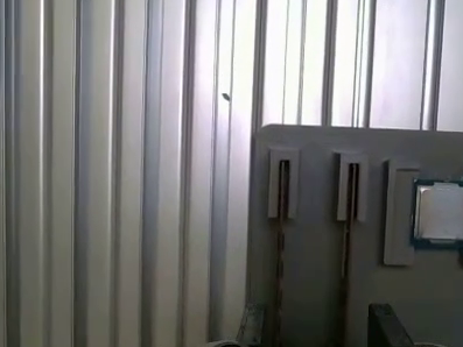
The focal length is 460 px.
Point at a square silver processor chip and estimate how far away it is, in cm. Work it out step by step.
Position in the image: (443, 204)
Opposite edges: (443, 247), (446, 182)
Size in the image = √((446 - 443)² + (247 - 182)²) = 65 px
True size ≈ 3.6 cm
Distance from the camera = focal length × true size / size in the image = 460 × 3.6 / 65 = 25.5 cm
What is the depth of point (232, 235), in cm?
27.0
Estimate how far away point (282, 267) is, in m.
0.262
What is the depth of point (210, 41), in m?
0.260
